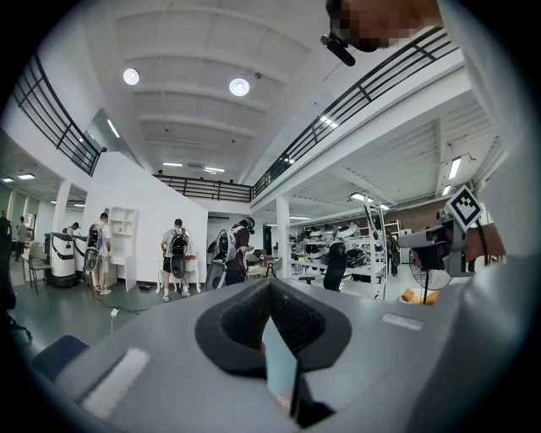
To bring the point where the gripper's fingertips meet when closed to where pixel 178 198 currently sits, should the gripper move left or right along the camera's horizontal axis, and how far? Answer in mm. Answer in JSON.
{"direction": "left", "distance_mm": 2426}

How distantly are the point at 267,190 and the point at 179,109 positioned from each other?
4992mm

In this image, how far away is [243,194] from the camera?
565.3 cm

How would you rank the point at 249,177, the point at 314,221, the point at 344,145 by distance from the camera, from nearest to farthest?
the point at 344,145 → the point at 314,221 → the point at 249,177

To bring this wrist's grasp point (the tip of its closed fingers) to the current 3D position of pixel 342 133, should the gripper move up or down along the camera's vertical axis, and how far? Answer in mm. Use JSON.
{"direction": "up", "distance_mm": 1256}

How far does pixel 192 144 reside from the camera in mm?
5509

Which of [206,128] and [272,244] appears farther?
[272,244]

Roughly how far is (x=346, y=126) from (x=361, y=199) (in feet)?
7.79

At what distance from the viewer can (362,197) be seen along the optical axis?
121.07 inches

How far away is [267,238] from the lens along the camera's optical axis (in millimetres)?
7444

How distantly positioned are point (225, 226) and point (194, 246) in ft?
8.40

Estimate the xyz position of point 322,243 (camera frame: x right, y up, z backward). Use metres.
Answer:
(0.917, -0.482, -2.082)

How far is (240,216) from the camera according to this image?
5.97 metres

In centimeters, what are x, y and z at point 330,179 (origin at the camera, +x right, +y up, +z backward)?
(153.2, 89.9, -298.0)

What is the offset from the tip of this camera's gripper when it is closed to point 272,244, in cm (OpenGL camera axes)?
(19.0, -173.6, -747.4)

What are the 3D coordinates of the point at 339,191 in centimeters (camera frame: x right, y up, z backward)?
(220.9, 75.0, -369.6)

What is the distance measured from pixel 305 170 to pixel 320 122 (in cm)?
127.8

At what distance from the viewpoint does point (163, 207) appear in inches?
107.80

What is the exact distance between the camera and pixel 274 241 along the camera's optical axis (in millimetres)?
7687

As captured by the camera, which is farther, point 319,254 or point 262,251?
point 262,251

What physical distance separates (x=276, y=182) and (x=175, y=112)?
17.238ft

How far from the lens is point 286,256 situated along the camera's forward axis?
2.98 metres

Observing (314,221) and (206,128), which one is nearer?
(314,221)

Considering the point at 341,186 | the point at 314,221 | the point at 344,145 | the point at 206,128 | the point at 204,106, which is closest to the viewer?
the point at 344,145

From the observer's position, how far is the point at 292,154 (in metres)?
3.50

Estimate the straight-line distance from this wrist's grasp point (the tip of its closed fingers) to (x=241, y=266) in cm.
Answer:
166.6

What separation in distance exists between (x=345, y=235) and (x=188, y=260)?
323.2cm
